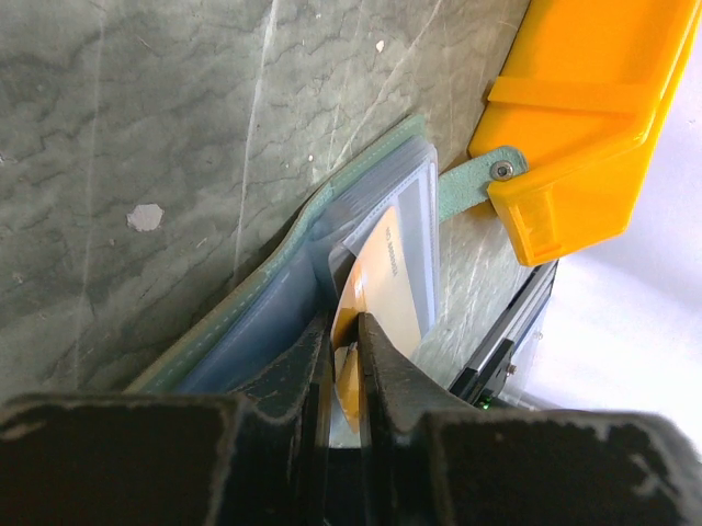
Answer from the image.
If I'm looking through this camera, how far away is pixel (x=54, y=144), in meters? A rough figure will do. 0.08 m.
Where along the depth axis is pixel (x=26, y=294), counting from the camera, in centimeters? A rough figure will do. 8 cm.
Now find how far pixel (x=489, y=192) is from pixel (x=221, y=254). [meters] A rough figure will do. 0.15 m.
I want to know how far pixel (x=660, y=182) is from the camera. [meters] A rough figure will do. 0.48 m.
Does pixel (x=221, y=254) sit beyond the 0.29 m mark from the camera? No.
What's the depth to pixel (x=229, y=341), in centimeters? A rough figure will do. 12 cm.
